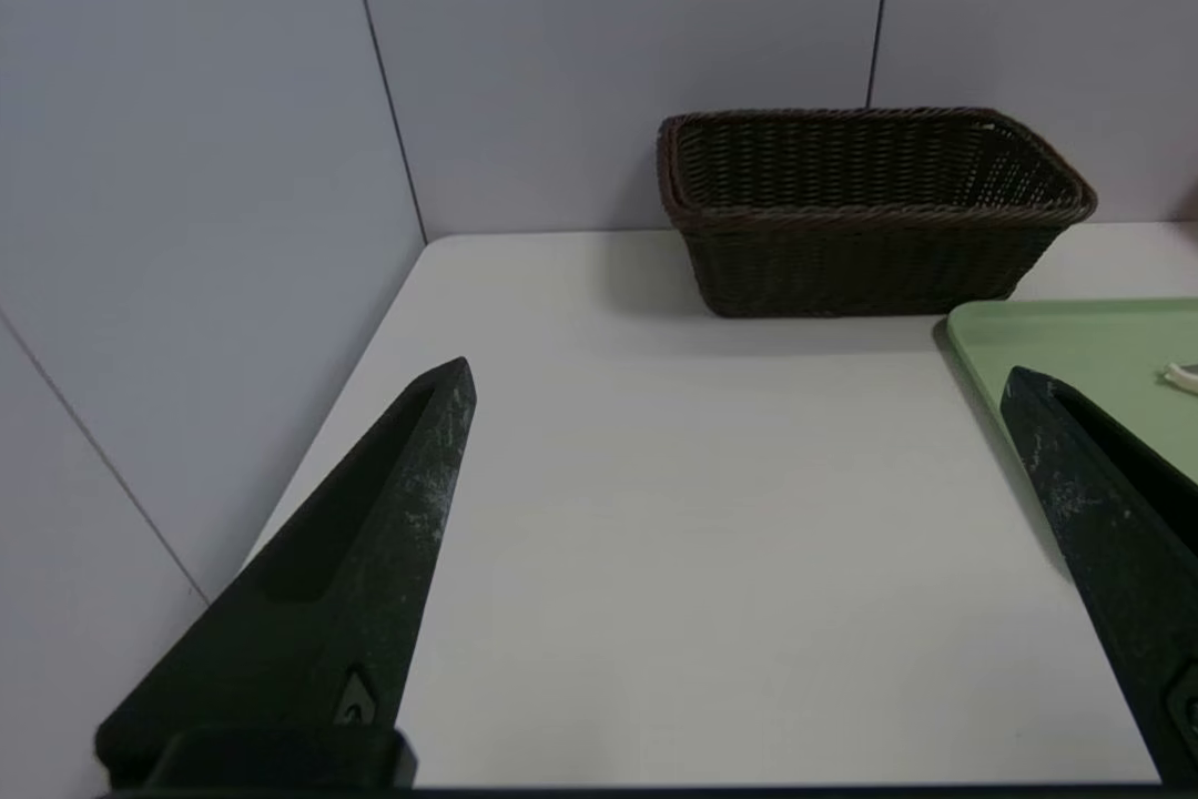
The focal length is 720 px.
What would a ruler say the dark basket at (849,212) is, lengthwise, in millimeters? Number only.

274

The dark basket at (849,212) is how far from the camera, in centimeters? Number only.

45.6

